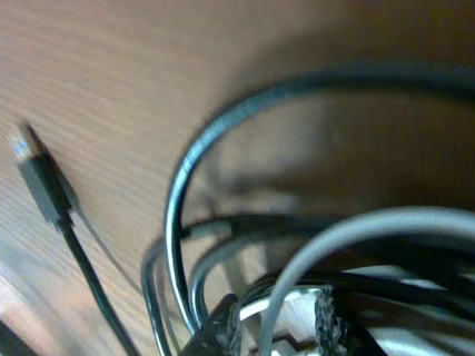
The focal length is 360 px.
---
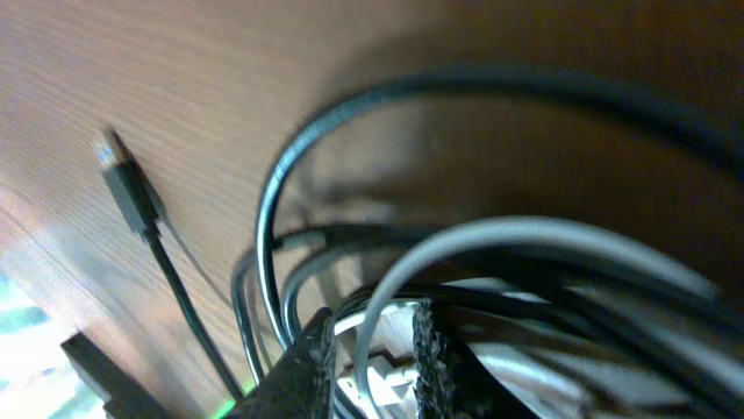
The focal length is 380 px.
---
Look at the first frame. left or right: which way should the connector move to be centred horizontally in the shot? right
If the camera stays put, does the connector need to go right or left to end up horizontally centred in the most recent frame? right
